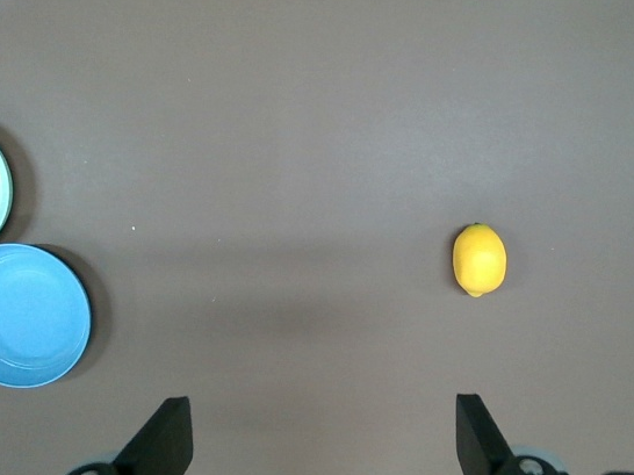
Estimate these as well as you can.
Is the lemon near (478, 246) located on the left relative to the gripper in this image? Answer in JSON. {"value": false}
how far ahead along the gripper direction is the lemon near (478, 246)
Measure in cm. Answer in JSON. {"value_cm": 38.3}
